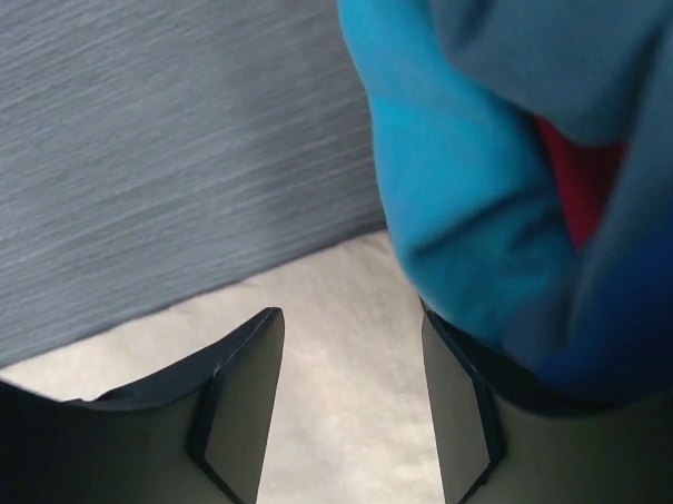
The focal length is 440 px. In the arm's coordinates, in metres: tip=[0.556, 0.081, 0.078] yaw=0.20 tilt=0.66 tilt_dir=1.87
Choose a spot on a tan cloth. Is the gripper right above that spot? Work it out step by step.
Tan cloth: at (352, 461)
Spot straight below the gripper: (361, 279)
Error right in the picture: about -0.004 m
Error up in the picture: about -0.101 m
Picture right, in the arm's axes = (cos(yaw), sin(yaw)) = (cos(0.20), sin(0.20)) = (0.980, 0.199)
Picture up, in the arm's axes = (-sin(yaw), cos(yaw)) = (-0.199, 0.980)
Move = error right * picture right + error up * picture up = -0.004 * (0.980, 0.199) + (-0.101) * (-0.199, 0.980) = (0.016, -0.100) m
Target = tip + move = (0.556, 0.081) + (0.016, -0.100) = (0.572, -0.019) m
Length of the move = sqrt(0.016^2 + (-0.100)^2) = 0.101 m
Lined up (within 0.02 m)? 0.101 >= 0.02, so no
